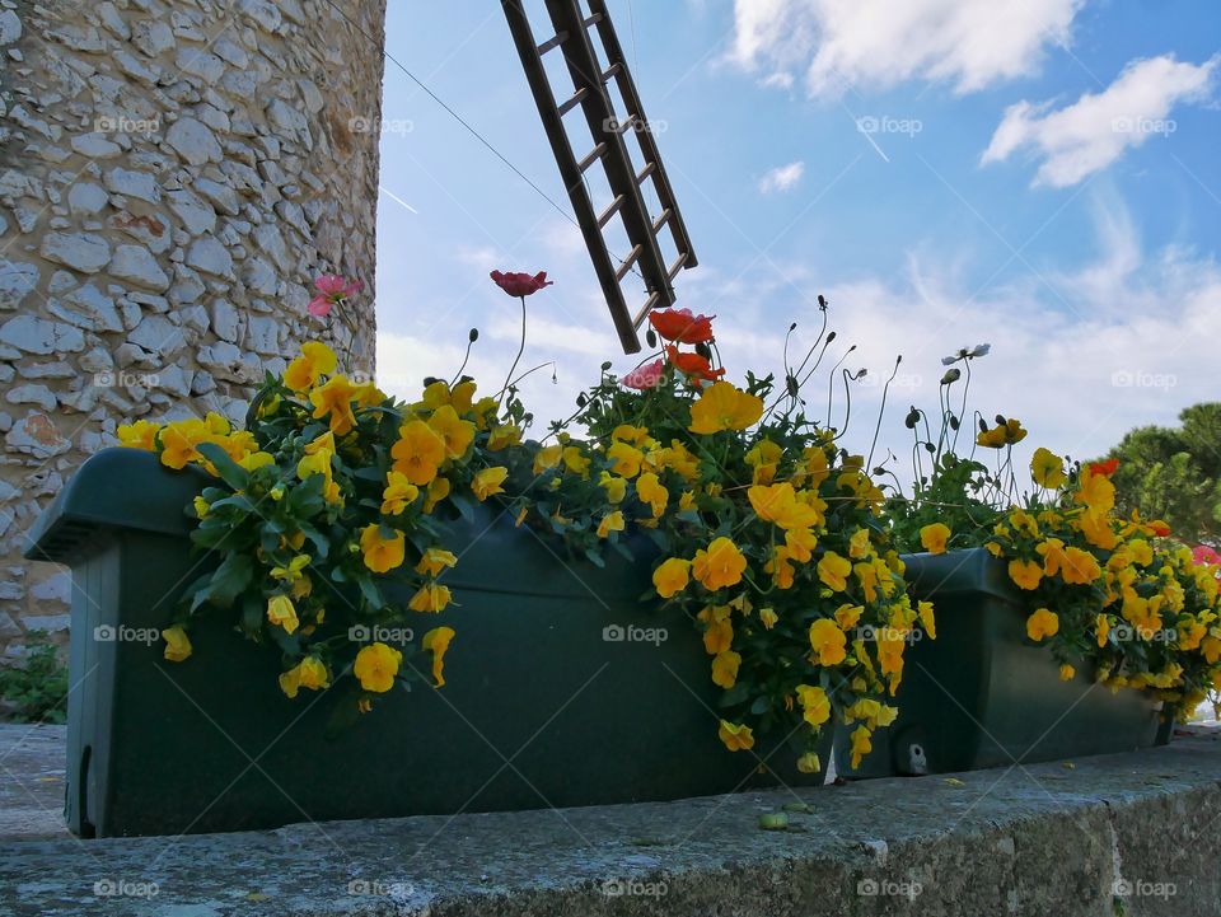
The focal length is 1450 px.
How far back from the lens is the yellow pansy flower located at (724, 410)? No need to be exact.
4 feet.
